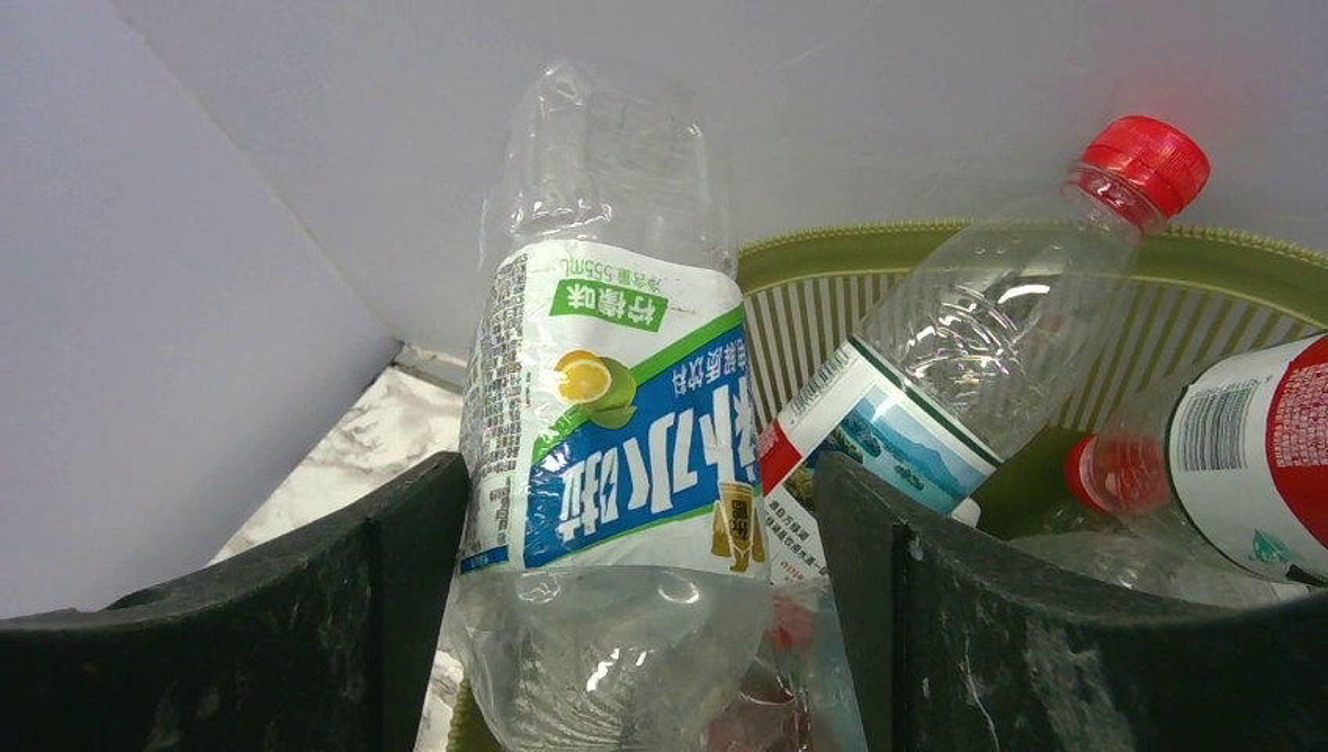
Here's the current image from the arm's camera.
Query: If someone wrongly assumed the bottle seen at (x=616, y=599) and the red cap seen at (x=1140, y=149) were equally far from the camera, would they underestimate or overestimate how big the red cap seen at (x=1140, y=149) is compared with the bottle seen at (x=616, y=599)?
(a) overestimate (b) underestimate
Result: b
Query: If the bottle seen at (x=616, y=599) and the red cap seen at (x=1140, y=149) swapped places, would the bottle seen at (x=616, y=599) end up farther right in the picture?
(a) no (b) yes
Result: b
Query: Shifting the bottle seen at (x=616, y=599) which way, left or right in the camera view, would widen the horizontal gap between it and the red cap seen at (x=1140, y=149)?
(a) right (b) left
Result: b
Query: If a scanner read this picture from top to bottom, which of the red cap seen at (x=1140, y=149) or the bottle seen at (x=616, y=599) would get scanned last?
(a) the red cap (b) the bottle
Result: b
